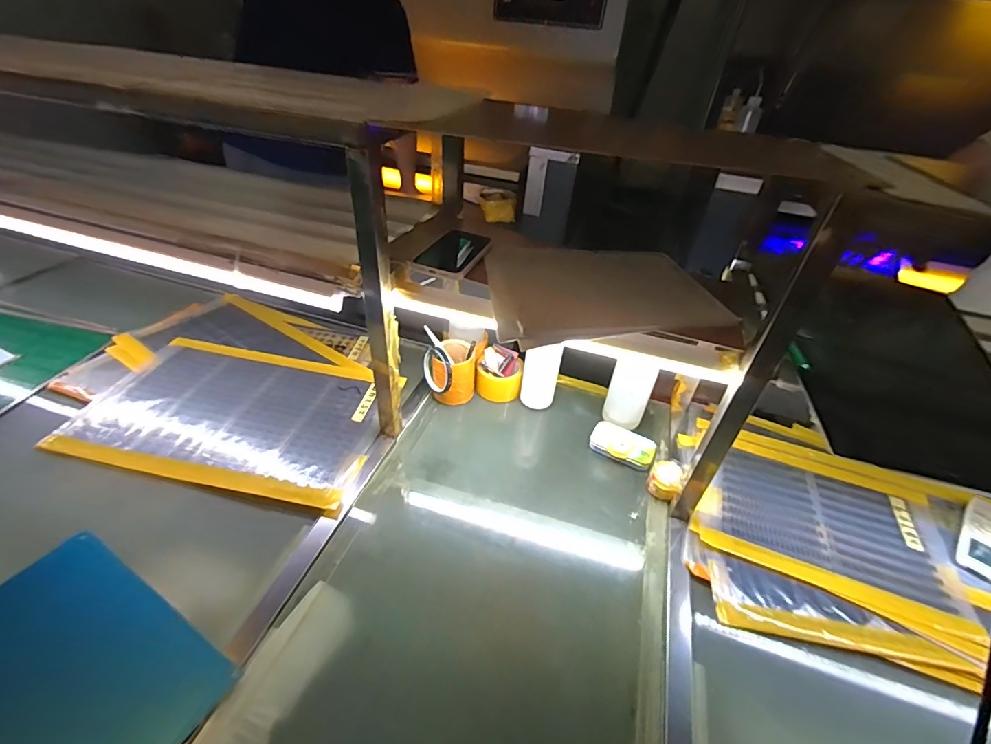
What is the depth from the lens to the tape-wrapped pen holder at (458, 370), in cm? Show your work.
Opposite edges: (454, 339), (453, 406)
Physical span across the line of sight ≈ 13.2 cm
Apparent span = √((454 - 453)² + (406 - 339)²) = 67 px
Focal length ≈ 450 px
Distance from the camera = focal length · physical span / apparent span = 450 · 13.2 / 67 = 88.7 cm
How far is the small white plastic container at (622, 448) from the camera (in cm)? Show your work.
Opposite edges: (590, 433), (654, 457)
Physical span across the line of sight ≈ 12.7 cm
Apparent span = √((654 - 590)² + (457 - 433)²) = 68 px
Distance from the camera = focal length · physical span / apparent span = 450 · 12.7 / 68 = 84.0 cm
